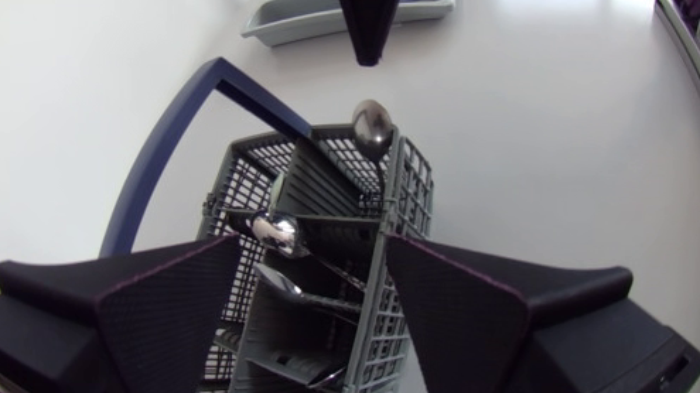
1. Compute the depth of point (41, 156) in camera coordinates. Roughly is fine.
Roughly 359 mm
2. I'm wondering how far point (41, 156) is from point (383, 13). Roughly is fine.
Roughly 587 mm
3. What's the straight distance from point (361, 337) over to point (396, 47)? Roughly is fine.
Roughly 354 mm
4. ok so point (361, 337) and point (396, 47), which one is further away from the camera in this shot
Point (396, 47)
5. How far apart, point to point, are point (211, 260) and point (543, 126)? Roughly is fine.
Roughly 297 mm
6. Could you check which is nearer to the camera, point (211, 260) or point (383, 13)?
Point (211, 260)
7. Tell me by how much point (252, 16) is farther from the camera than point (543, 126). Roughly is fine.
Roughly 226 mm
